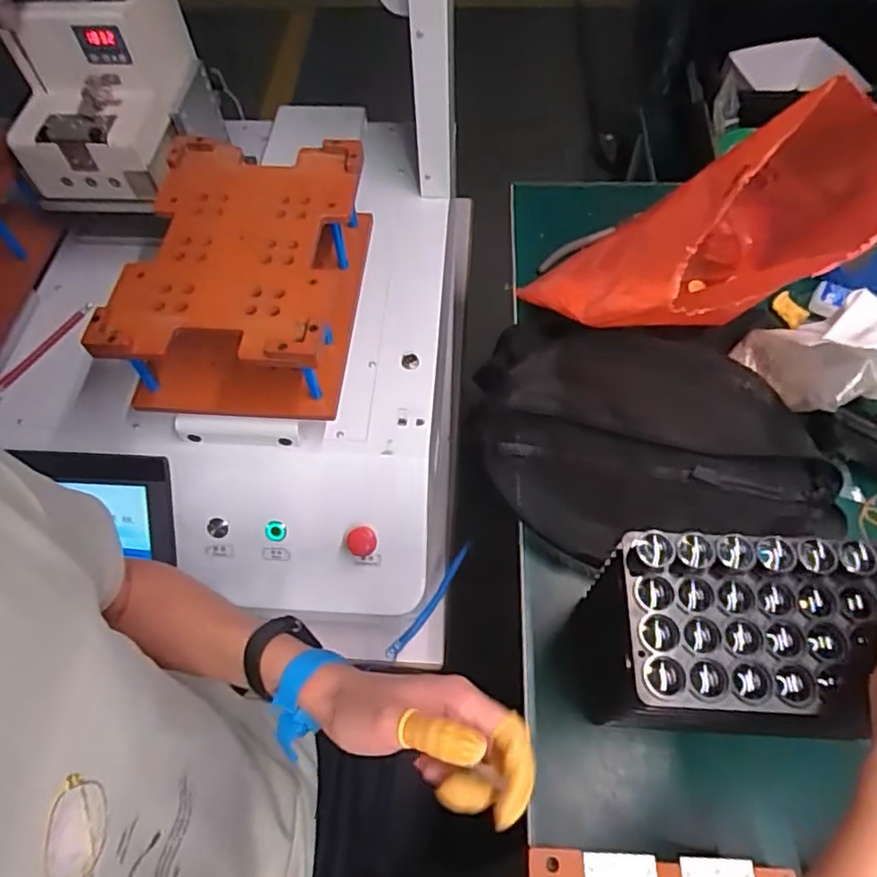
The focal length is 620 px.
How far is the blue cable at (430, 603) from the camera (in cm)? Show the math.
Endpoints: (471, 546), (389, 660)
Actual size: about 15.2 cm
Size in pixels = sqrt((471 - 389)^2 + (660 - 546)^2) = 140 px
Distance = focal length * actual size / size in pixels = 620 * 15.2 / 140 = 67.3 cm
